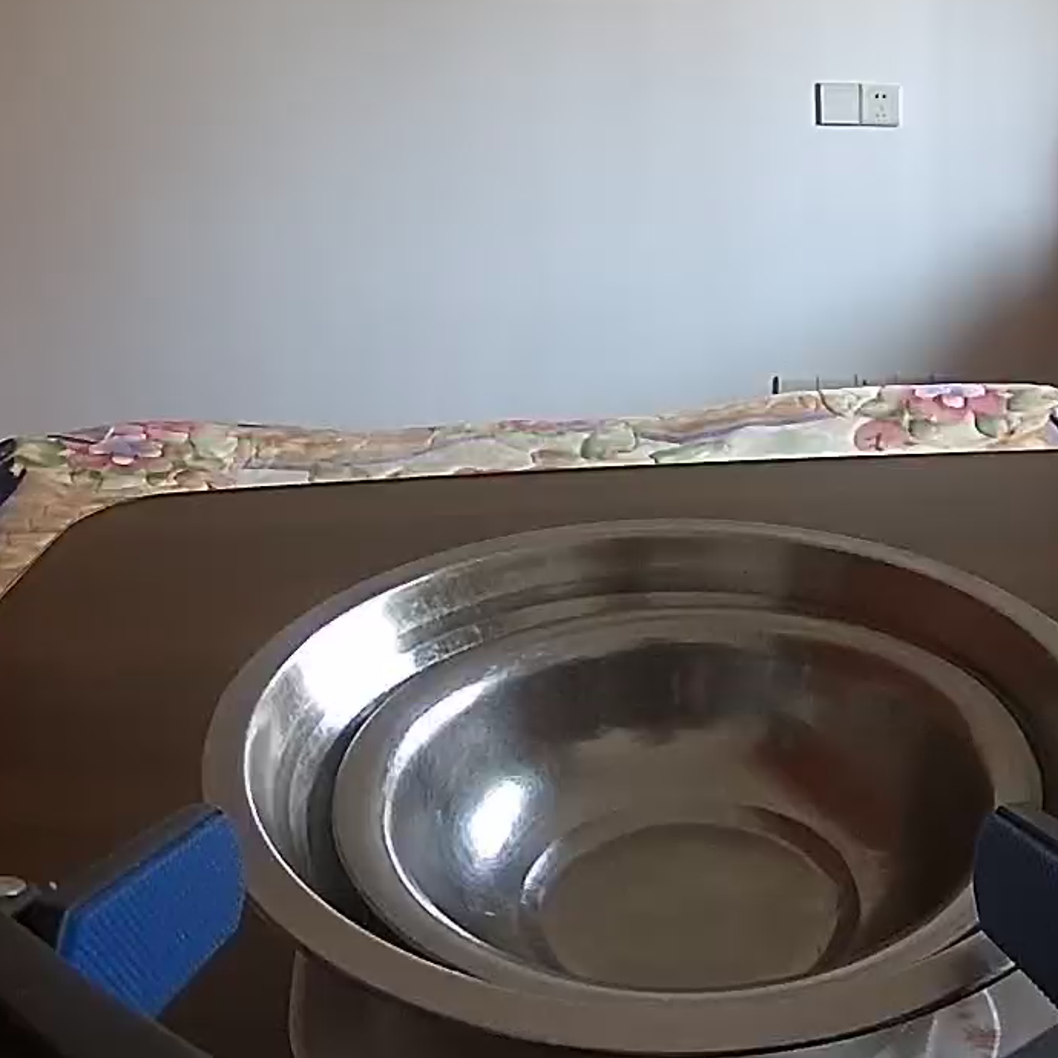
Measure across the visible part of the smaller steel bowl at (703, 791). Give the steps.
Physical size ≈ 13.6 cm
Edge pixels: (331, 813), (1040, 783)
Apparent size = √((1040 − 331)² + (813 − 783)²) = 710 px
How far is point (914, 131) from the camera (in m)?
2.120
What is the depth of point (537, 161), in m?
2.080
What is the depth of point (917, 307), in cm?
225.2
